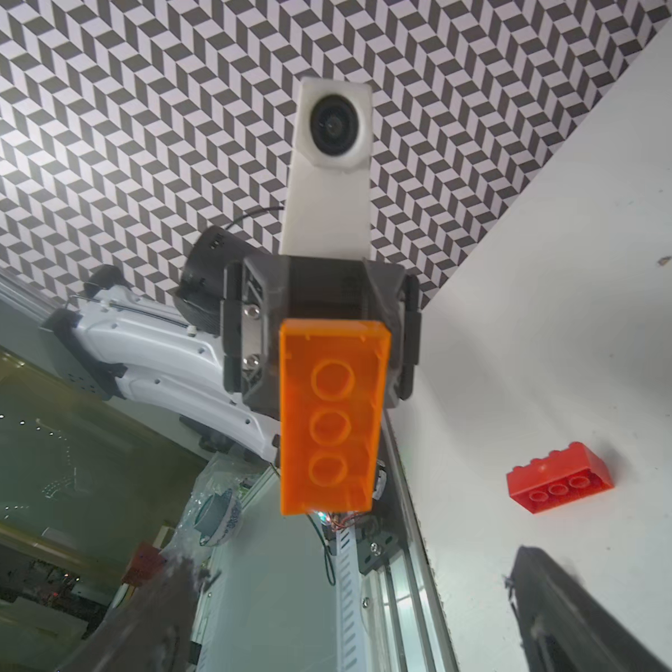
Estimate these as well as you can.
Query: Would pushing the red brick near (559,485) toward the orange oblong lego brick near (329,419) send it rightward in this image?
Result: no
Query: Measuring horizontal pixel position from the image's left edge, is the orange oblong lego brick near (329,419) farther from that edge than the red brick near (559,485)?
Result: no
